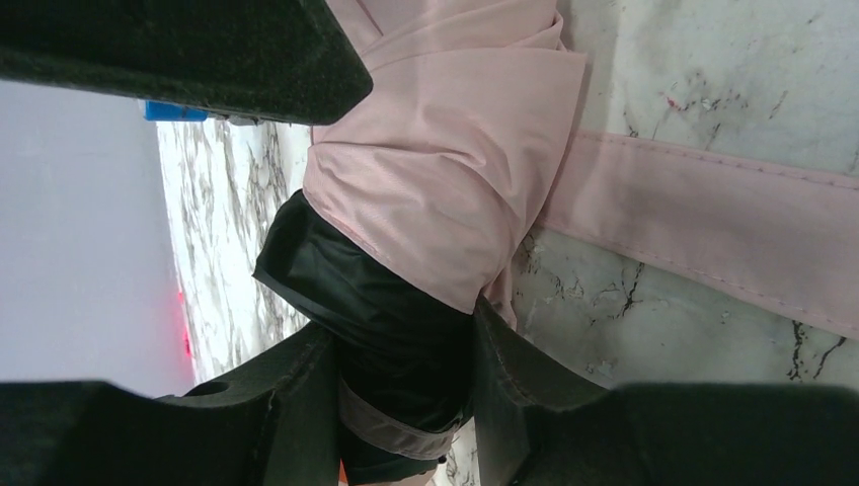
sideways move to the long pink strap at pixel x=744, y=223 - 75 millimeters right
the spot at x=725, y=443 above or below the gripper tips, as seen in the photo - below
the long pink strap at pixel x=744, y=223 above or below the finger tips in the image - above
